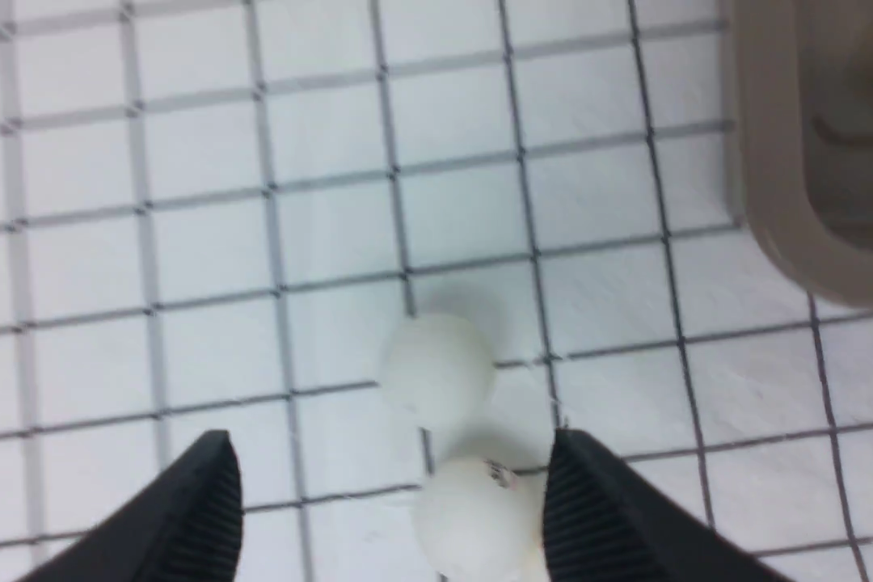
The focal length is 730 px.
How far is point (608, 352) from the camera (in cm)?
27.1
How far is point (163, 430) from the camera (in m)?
0.275
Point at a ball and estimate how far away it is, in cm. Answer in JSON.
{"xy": [437, 362], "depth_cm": 24.3}
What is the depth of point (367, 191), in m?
0.280
